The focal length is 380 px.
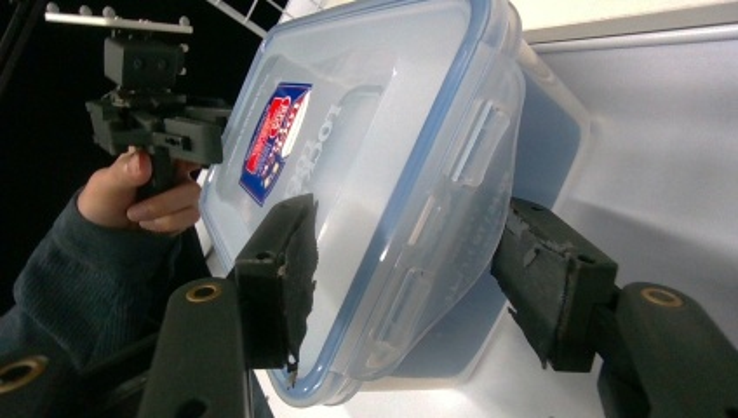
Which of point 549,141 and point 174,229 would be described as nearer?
point 549,141

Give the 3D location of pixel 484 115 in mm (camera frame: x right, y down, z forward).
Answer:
(29, -23, 94)

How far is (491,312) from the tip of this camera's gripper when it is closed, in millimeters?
49

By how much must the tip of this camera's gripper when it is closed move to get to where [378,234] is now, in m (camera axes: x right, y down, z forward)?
(-0.006, 0.000, -0.020)

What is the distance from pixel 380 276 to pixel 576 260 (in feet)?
0.139

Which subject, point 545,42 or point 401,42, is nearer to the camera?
point 401,42

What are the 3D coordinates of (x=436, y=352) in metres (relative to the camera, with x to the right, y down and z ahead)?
(0.023, 0.049, 0.129)

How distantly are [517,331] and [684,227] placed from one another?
5.7cm

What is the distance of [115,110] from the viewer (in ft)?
0.835

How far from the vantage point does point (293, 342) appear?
0.078 m

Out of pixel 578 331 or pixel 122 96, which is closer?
pixel 578 331

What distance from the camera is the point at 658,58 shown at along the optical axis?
126 millimetres

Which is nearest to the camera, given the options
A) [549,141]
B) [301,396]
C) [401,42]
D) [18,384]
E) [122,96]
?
[18,384]

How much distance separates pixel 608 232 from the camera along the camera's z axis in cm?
11.8

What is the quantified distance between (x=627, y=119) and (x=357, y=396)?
15.4 centimetres

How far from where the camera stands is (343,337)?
3.63 inches

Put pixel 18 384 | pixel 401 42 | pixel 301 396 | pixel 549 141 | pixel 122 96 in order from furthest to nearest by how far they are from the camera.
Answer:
pixel 122 96 > pixel 549 141 > pixel 401 42 > pixel 301 396 > pixel 18 384

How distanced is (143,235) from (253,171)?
0.167m

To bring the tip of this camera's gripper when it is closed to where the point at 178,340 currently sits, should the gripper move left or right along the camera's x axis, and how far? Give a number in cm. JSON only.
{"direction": "left", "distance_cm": 3.8}

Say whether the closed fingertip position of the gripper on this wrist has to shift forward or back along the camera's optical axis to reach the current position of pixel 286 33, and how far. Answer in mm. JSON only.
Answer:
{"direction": "forward", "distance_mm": 96}

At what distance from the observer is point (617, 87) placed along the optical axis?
0.435ft

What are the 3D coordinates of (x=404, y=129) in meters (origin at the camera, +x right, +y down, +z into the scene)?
(0.010, -0.021, 0.102)

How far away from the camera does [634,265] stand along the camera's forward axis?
0.110 meters

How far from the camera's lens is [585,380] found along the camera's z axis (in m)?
0.108

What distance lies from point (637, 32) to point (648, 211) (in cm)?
6.4

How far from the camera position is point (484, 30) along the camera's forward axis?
0.091m
